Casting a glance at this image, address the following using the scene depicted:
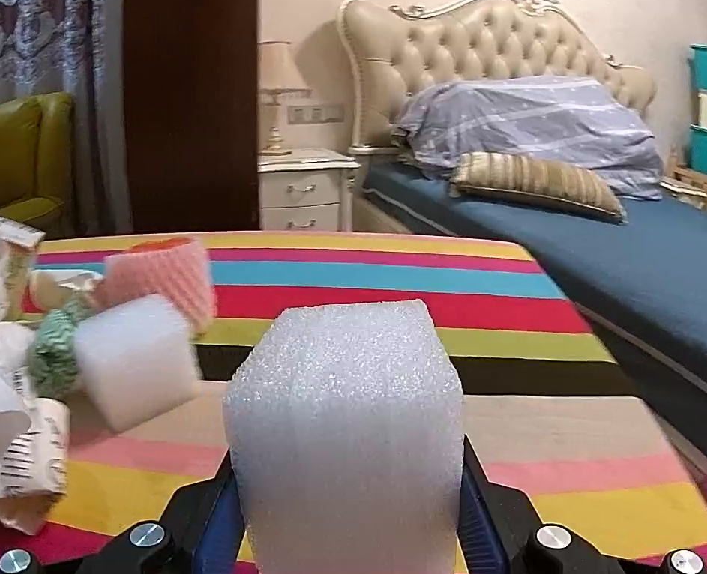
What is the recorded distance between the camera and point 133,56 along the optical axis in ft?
2.42

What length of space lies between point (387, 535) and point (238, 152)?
870 mm

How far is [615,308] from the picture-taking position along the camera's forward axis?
786 millimetres

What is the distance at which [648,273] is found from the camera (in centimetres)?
85.7

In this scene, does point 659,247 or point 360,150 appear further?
point 360,150

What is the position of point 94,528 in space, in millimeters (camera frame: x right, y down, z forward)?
(-122, 109, 168)

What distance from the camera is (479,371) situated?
0.988ft

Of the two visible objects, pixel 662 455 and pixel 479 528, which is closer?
pixel 479 528

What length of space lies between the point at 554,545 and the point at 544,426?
0.657 ft

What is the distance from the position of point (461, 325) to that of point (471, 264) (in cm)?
14.0

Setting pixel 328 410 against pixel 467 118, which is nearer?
pixel 328 410

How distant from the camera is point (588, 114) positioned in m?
1.73

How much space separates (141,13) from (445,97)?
1.24 metres

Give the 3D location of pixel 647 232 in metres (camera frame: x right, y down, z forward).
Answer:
(0.896, -0.189, 1.204)

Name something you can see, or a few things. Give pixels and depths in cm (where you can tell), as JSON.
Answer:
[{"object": "green net", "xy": [59, 350]}, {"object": "nightstand", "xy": [307, 189], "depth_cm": 177.7}, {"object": "pink foam sleeve", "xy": [164, 279], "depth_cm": 30.4}, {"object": "white foam block", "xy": [344, 440], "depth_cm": 9.0}, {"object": "bed", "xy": [648, 260], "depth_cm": 95.2}]

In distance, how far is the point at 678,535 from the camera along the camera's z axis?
6.44 inches

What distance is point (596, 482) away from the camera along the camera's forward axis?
203 mm

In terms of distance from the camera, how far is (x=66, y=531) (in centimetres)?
16.3
